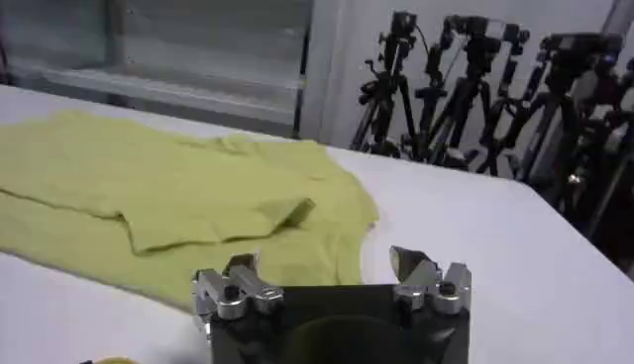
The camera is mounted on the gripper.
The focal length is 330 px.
[request] Could you check which is nearer to the camera, the spot at pixel 396,187 or the table at pixel 494,237?
[reply] The table at pixel 494,237, by the look of it.
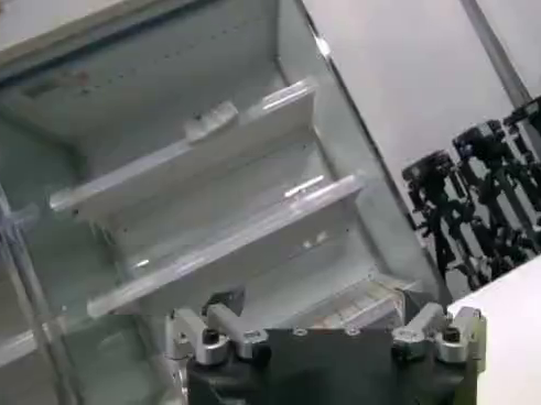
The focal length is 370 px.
[request] Could you check which is nearer to the camera, the spot at pixel 36,92 or the spot at pixel 126,115?
[reply] The spot at pixel 36,92, by the look of it.
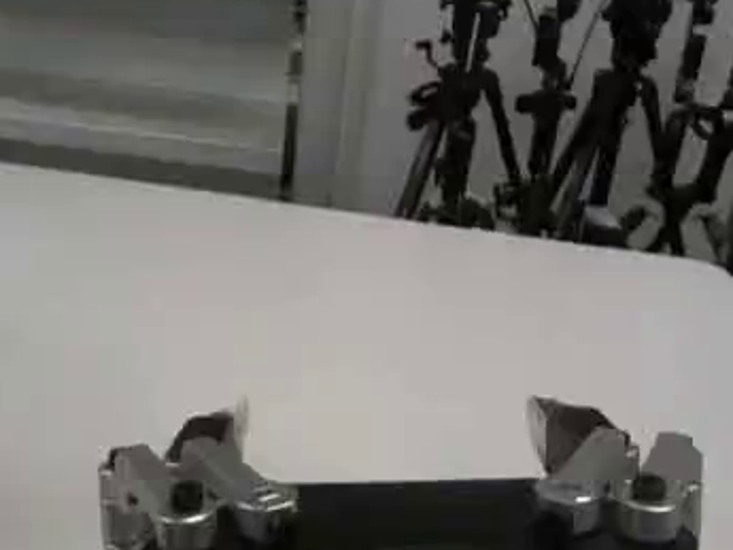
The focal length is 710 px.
[request] Could you check which is nearer to the camera, the spot at pixel 455,387 or the spot at pixel 455,236?
[reply] The spot at pixel 455,387, by the look of it.
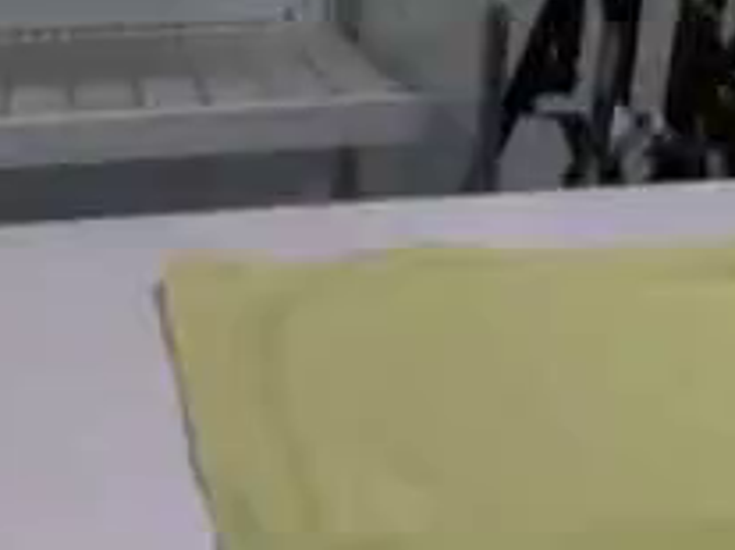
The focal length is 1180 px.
[request] Could you check which is nearer to the camera, the spot at pixel 150,79 or the spot at pixel 616,275?
[reply] The spot at pixel 616,275, by the look of it.
